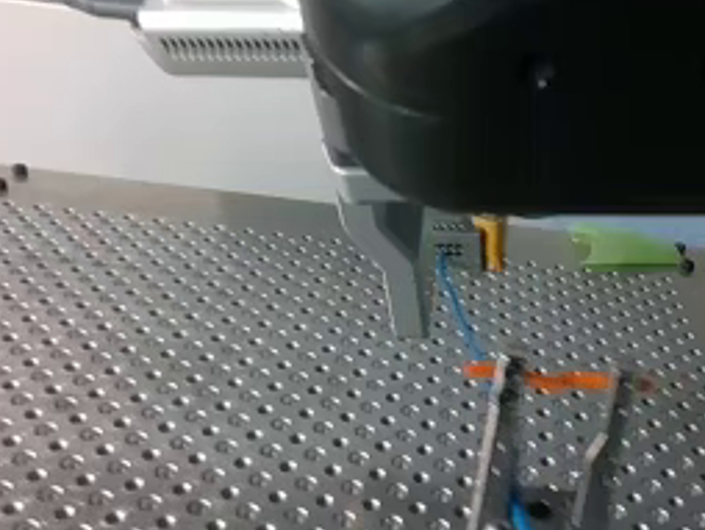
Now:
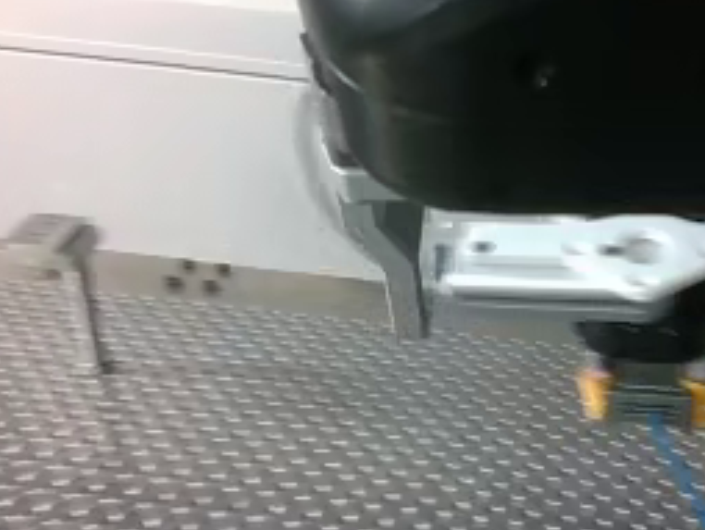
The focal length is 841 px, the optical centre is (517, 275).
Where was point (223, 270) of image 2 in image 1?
[20, 171]
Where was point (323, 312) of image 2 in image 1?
[124, 210]
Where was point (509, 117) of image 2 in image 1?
on the gripper
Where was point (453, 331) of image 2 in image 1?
[269, 231]
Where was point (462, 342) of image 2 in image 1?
[276, 240]
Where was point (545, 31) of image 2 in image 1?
on the gripper
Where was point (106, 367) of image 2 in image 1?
out of view
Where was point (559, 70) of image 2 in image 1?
on the gripper
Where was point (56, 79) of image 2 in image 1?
out of view
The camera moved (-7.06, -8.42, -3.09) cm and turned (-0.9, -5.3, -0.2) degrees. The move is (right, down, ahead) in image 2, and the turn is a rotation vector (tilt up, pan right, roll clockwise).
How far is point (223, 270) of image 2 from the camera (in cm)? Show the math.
In image 1: (20, 171)
Lens distortion: small
With the camera's turn undone = (20, 171) rotated by (0.9, 5.3, 0.2) degrees = (119, 161)
Disparity in y = 161 - 270 = -109 px
Pixels from centre = 161 - 275 = -114 px
Depth = (focal length × move down - pixels from centre × move ahead) / disparity = (841 × (-8.42) - (-114) × (-3.09)) / (-109) = (-7081.22 - 352.26) / (-109) = -7433.48 / (-109) = 68.2 cm
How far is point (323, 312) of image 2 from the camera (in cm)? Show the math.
In image 1: (124, 210)
Lens distortion: small
With the camera's turn undone = (124, 210) rotated by (0.9, 5.3, 0.2) degrees = (215, 198)
Disparity in y = 198 - 312 = -114 px
Pixels from centre = 198 - 275 = -77 px
Depth = (focal length × move down - pixels from centre × move ahead) / disparity = (841 × (-8.42) - (-77) × (-3.09)) / (-114) = (-7081.22 - 237.93) / (-114) = -7319.15 / (-114) = 64.2 cm
